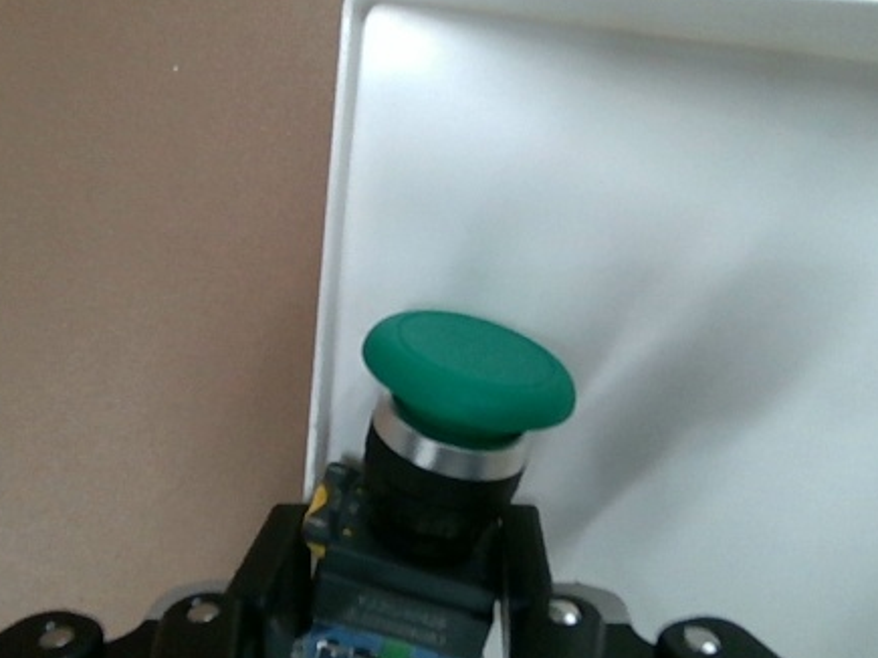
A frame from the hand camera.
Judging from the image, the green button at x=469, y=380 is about 0.04 m long.
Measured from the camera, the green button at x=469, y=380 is 0.13 m away.
